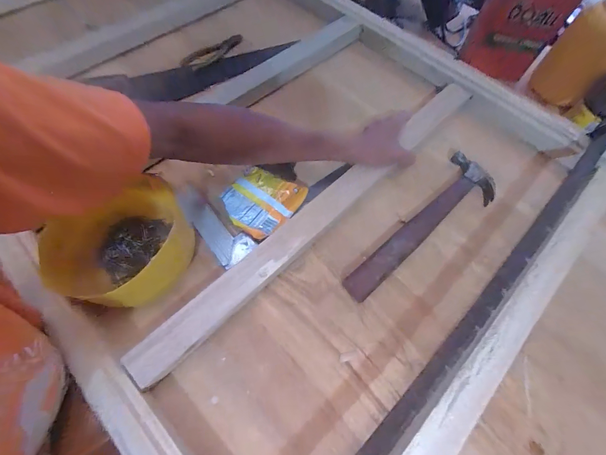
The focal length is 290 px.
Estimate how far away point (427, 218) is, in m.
0.453
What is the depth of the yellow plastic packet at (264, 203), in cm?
46.1
